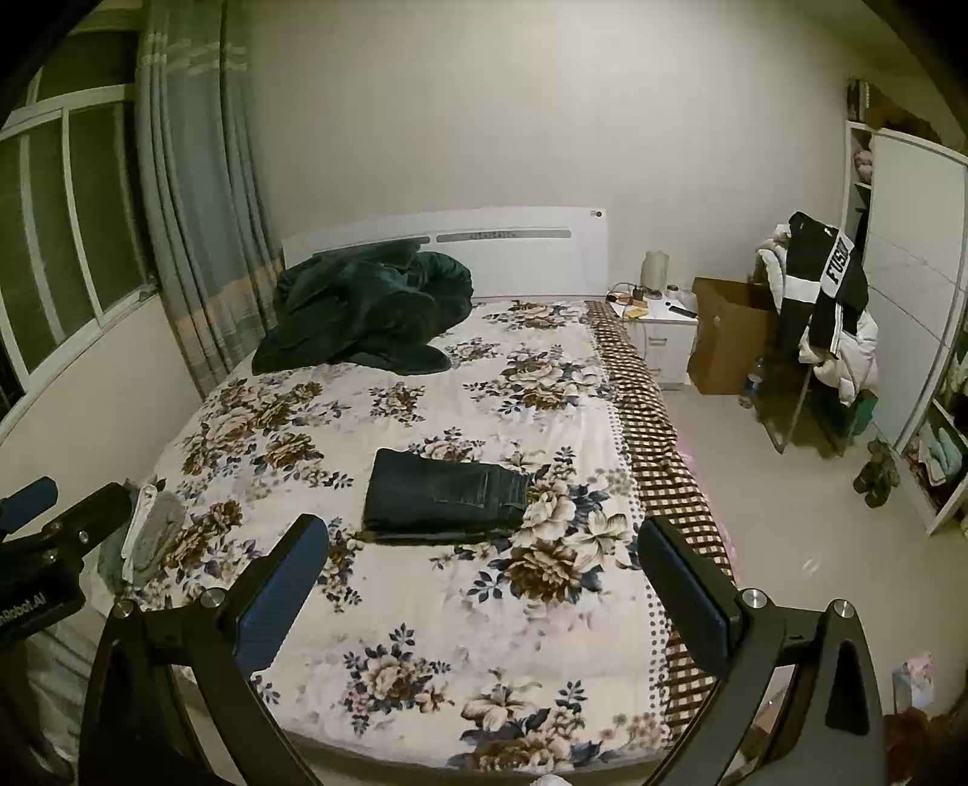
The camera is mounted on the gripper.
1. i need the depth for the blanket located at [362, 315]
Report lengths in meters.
I'd estimate 1.299 meters.
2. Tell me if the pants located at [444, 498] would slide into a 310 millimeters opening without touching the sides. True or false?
true
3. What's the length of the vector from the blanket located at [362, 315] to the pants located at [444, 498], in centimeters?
Somewhere around 84.4 centimeters.
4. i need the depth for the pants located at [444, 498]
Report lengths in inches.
I'd say 29.4 inches.
